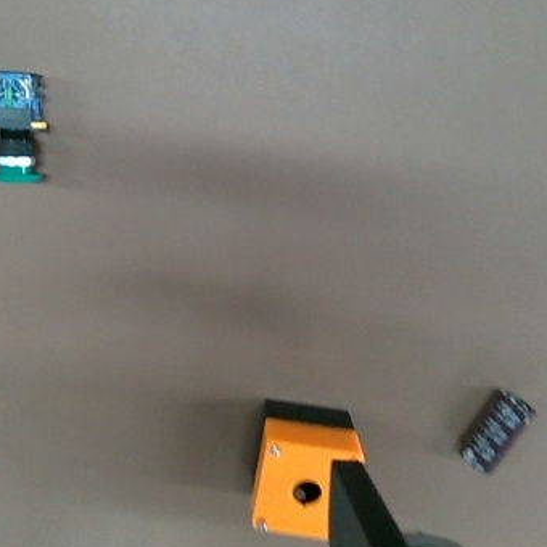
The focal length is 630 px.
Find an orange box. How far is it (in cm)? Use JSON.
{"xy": [306, 438], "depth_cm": 46.4}
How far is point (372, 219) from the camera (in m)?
0.46
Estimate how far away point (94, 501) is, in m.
0.55
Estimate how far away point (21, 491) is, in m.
0.55
